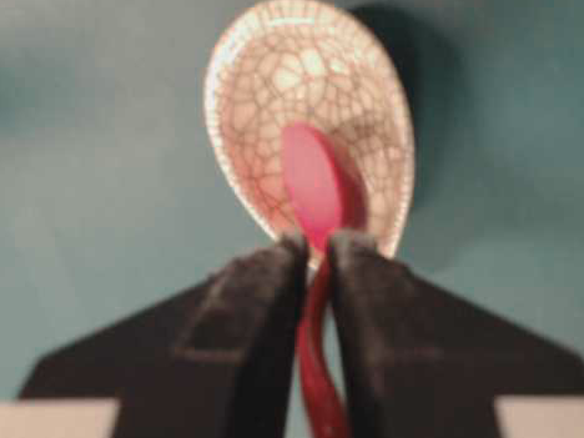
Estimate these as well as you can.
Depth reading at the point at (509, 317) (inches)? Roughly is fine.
Estimated at 10 inches.
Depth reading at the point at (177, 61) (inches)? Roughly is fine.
Estimated at 10 inches.
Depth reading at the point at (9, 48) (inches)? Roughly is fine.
Estimated at 11 inches.
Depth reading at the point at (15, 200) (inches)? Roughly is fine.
Estimated at 12 inches.
